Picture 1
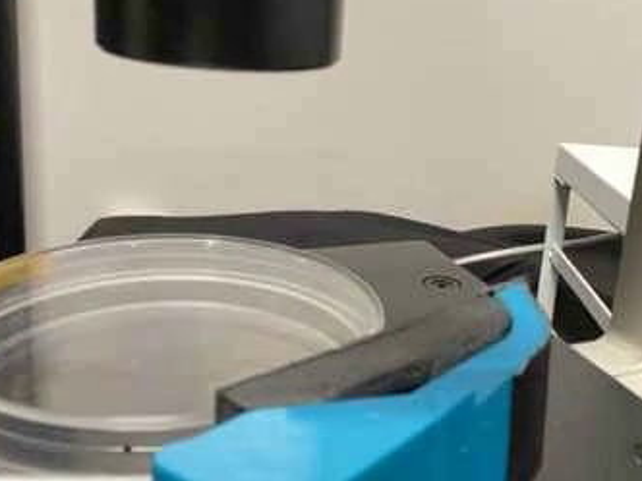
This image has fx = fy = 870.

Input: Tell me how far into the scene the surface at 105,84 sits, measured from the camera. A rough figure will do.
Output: 883 millimetres
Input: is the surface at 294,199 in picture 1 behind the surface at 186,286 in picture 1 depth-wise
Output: Yes
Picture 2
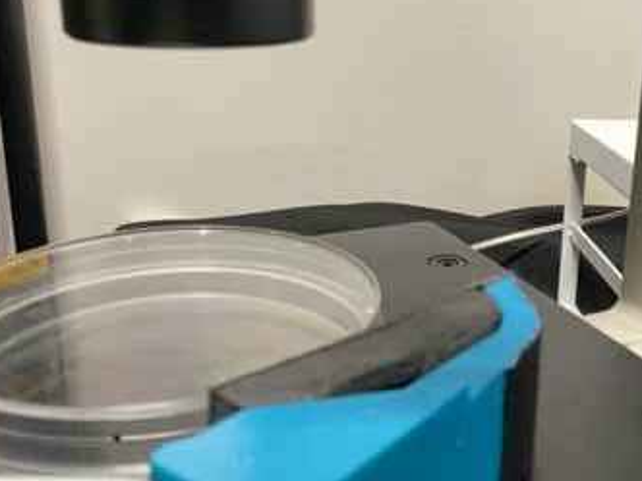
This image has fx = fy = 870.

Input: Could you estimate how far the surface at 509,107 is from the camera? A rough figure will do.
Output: 925 millimetres
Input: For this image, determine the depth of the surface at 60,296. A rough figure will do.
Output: 201 millimetres
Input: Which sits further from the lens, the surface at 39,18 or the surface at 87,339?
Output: The surface at 39,18
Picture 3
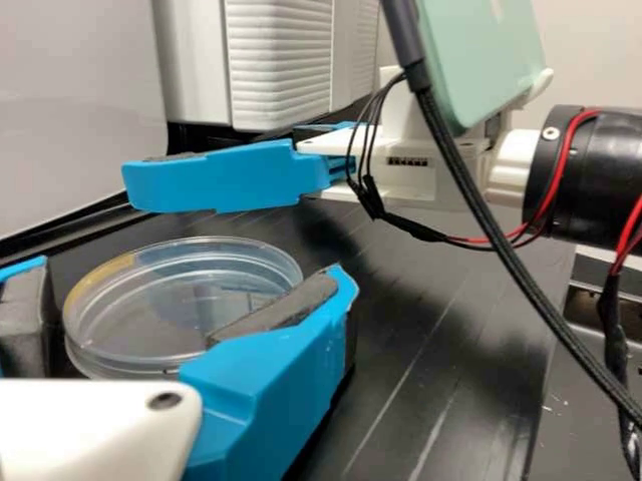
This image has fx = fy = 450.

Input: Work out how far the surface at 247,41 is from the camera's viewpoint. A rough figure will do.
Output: 474 millimetres
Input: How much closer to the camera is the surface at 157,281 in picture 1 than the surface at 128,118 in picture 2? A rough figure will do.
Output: 686 millimetres
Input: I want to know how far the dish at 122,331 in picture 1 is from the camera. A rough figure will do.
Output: 192 millimetres
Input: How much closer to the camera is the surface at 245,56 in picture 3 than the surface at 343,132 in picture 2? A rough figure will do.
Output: 438 millimetres
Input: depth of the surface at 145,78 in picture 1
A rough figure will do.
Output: 884 millimetres
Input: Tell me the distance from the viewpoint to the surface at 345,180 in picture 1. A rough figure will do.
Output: 941 millimetres
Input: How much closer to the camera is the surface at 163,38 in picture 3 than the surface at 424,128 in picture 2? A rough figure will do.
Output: 440 millimetres
